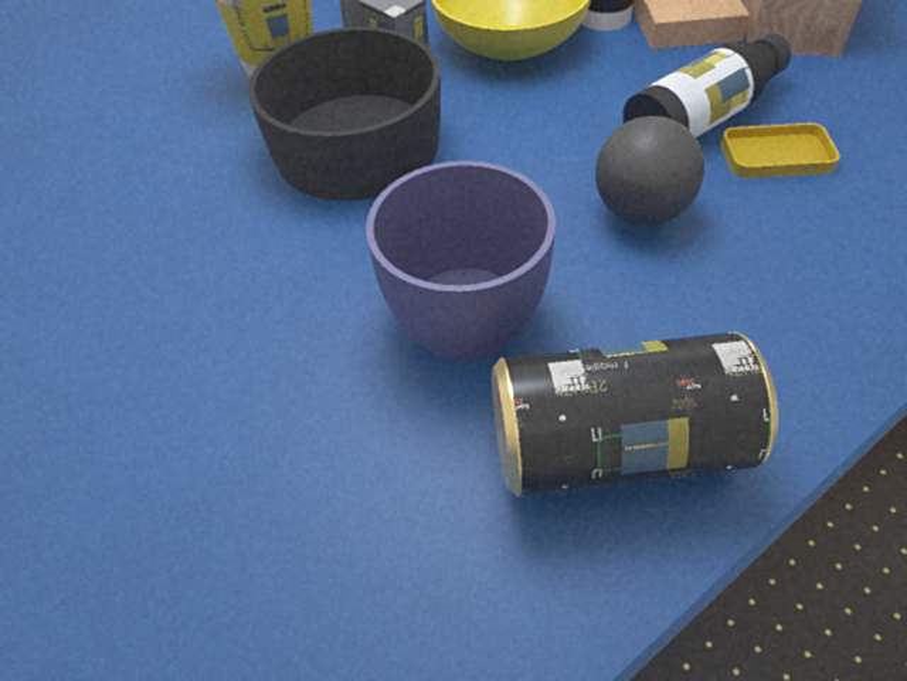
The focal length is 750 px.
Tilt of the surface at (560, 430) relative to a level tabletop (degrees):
39°
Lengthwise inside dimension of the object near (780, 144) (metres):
0.07 m
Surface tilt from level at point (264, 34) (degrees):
84°
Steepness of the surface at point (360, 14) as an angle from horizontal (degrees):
90°
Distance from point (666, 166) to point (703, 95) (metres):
0.10 m
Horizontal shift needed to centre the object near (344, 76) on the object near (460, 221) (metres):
0.18 m
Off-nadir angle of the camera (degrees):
39°
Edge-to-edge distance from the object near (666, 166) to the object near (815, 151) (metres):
0.05 m
